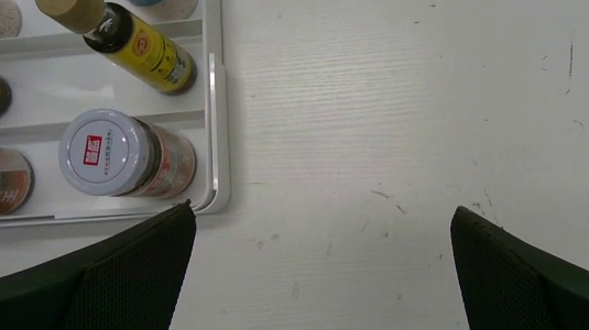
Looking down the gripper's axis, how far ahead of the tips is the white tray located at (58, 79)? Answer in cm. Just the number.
23.8
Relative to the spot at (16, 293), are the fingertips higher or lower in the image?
higher
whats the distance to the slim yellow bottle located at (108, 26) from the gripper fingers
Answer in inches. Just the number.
8.6
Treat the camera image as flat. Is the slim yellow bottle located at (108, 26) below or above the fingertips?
above
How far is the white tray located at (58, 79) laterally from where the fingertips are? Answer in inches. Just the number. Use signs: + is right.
-10.3
